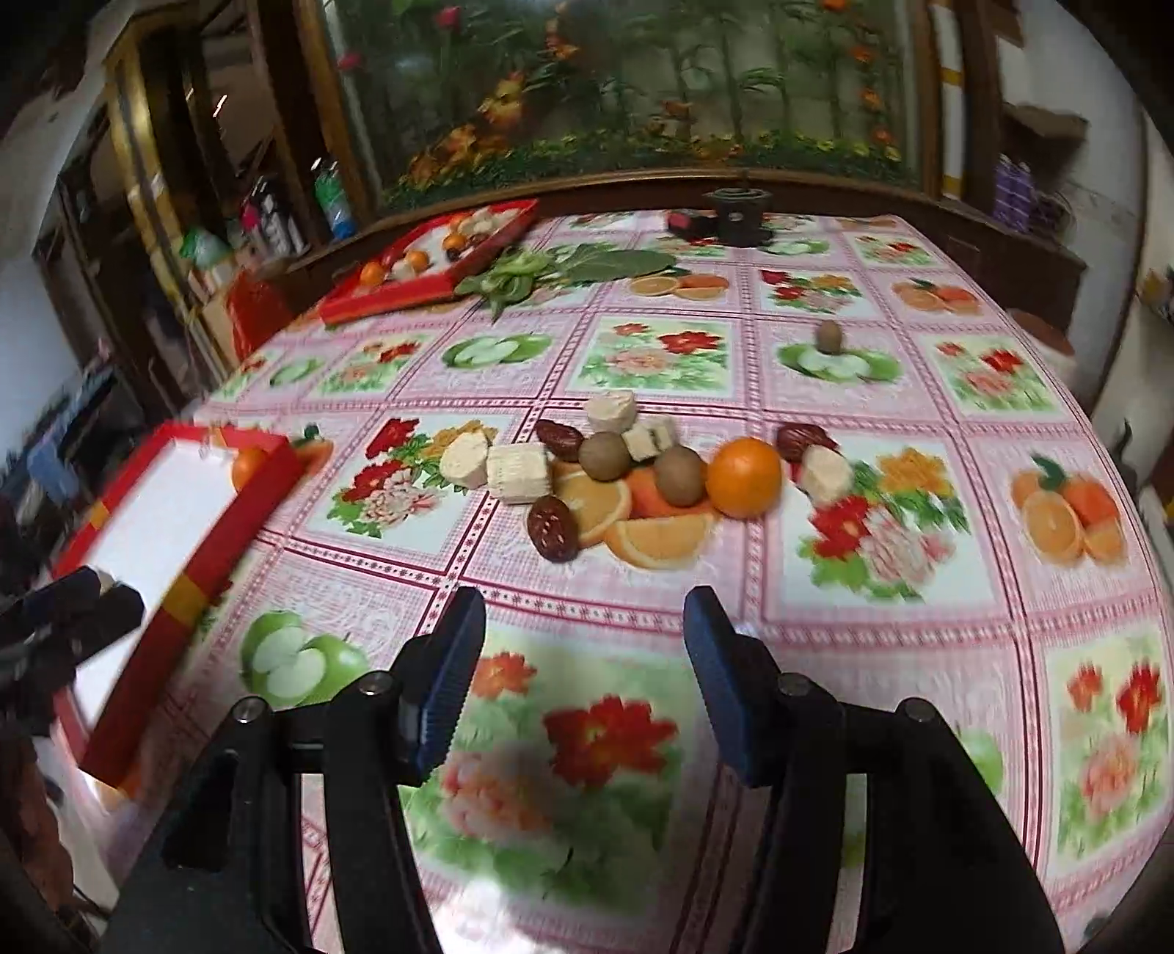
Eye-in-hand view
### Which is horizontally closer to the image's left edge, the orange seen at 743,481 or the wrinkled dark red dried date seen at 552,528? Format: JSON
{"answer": "the wrinkled dark red dried date"}

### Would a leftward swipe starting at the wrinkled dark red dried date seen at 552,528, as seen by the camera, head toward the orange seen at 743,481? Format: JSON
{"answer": "no"}

